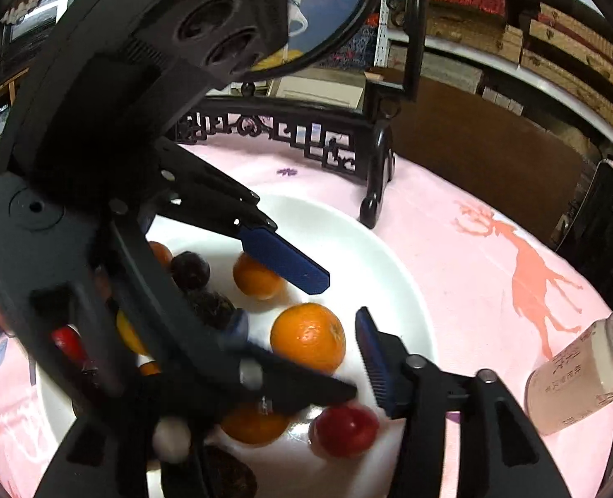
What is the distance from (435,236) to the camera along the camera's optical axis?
9.55 inches

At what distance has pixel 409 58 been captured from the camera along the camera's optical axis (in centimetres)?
18.9

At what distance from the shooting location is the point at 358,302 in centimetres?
16.6

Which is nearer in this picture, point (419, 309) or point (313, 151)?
point (419, 309)

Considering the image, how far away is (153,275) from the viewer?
0.058 meters

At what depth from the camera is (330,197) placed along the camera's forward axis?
27.7 centimetres

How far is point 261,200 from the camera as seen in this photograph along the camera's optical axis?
0.695ft

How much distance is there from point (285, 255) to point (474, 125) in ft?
2.923

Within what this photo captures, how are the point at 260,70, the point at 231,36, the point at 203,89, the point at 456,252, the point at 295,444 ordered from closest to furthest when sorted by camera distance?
the point at 231,36
the point at 203,89
the point at 295,444
the point at 456,252
the point at 260,70

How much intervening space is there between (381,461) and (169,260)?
177mm

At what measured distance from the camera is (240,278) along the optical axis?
149mm

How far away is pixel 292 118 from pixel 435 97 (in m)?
0.753

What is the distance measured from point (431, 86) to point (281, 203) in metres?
0.879

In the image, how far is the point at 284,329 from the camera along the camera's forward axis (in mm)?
122

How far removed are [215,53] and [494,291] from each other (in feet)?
0.879

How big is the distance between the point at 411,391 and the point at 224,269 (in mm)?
160

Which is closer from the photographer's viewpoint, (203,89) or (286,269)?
(203,89)

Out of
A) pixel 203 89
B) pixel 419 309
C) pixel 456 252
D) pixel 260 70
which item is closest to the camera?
pixel 203 89

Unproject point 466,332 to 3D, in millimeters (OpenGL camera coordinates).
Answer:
(125, -65, -163)

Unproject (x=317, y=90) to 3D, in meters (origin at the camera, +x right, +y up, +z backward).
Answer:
(0.052, 0.738, -1.020)

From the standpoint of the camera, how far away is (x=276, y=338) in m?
0.123

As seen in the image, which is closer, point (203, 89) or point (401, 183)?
point (203, 89)

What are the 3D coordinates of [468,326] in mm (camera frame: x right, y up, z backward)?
(130, -62, -167)
